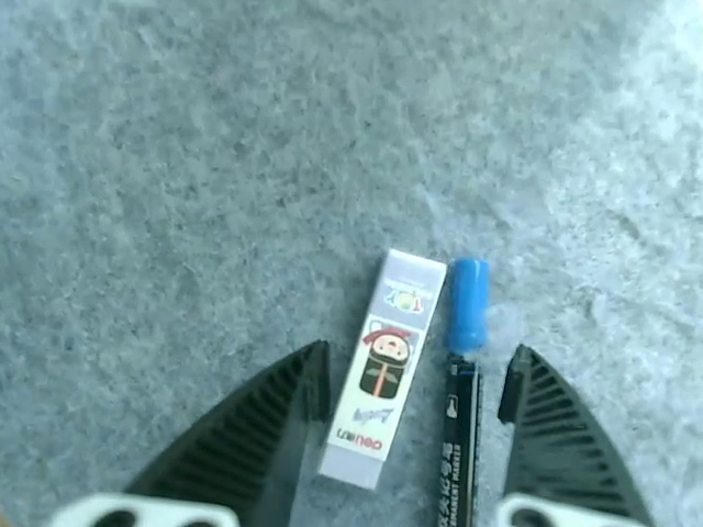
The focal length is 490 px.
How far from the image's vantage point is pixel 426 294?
125mm

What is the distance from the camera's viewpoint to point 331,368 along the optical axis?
0.457ft

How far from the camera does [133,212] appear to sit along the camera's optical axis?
14.0cm

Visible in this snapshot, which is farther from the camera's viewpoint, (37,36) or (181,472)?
(37,36)

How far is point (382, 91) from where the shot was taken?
0.140 metres

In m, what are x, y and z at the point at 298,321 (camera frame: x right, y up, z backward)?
(-0.019, -0.016, -0.140)

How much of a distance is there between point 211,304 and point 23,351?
5.5 centimetres

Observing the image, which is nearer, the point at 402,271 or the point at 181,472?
the point at 181,472

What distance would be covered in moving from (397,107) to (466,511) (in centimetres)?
11.2

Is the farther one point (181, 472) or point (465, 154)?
point (465, 154)

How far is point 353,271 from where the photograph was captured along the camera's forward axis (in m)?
0.140

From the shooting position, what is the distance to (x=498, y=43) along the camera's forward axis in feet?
0.458

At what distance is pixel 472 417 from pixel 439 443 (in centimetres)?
1.4

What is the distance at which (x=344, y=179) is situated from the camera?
0.458ft

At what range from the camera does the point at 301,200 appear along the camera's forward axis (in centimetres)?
14.0

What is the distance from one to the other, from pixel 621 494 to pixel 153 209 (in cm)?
12.9

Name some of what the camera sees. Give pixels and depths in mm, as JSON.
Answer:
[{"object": "pen", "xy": [460, 395], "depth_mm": 134}, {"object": "eraser", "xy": [385, 368], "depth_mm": 124}]

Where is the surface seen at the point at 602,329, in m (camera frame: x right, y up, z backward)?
(0.067, -0.018, -0.139)
